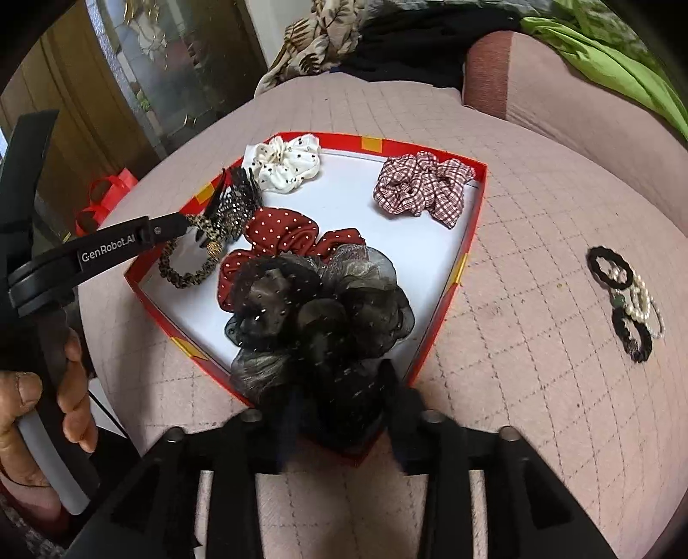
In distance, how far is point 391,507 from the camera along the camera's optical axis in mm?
107

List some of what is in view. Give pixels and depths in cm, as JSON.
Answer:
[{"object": "black sheer scrunchie", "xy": [318, 318], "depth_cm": 9.9}]

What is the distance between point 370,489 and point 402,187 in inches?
8.09

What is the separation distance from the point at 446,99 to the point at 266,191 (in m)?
0.42

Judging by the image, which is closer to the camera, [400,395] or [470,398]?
[400,395]

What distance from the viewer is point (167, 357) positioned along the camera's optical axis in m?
0.18

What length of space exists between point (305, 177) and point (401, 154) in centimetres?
10.3

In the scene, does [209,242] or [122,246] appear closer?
[122,246]

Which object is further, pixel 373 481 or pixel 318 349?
pixel 373 481

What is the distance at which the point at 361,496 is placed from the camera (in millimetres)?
113

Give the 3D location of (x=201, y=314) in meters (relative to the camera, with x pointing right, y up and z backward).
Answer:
(-0.108, -0.013, -0.187)

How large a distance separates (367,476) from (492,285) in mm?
152

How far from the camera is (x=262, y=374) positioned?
0.365 feet

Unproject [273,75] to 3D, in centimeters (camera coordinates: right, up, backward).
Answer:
(-20.0, 66.8, -56.9)

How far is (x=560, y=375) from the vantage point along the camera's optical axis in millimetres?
126

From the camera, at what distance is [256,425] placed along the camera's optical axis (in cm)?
7.2

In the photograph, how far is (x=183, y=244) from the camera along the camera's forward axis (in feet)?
0.71

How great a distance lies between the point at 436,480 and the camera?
4.9cm
